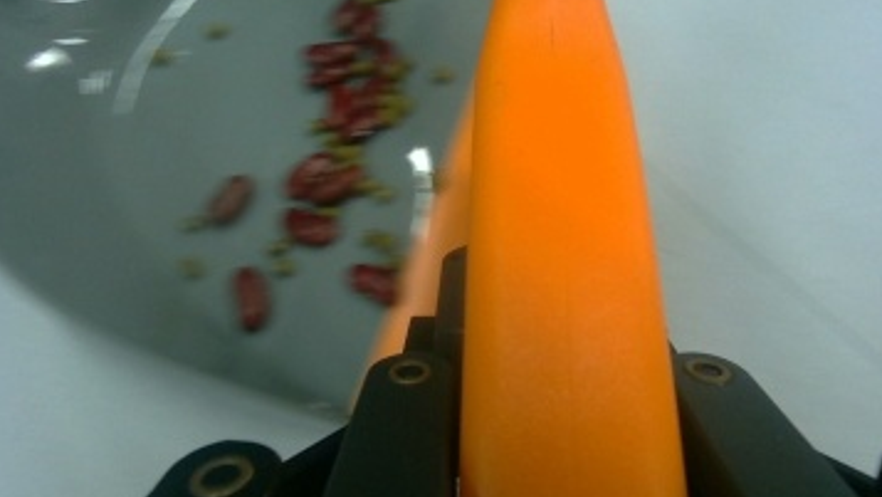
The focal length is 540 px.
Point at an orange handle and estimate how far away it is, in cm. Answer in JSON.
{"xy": [571, 458], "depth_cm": 6.2}
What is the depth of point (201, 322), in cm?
13.9
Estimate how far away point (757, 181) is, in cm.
14.2
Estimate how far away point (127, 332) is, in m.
0.140
